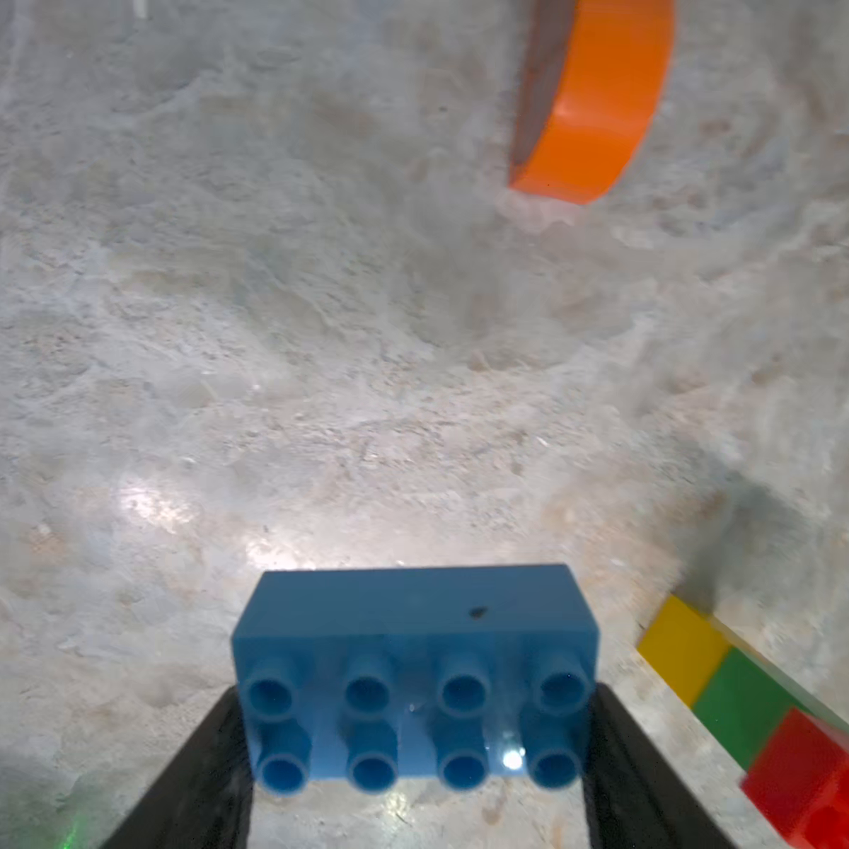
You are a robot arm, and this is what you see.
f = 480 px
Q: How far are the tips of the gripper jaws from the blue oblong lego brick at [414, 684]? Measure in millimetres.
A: 17 mm
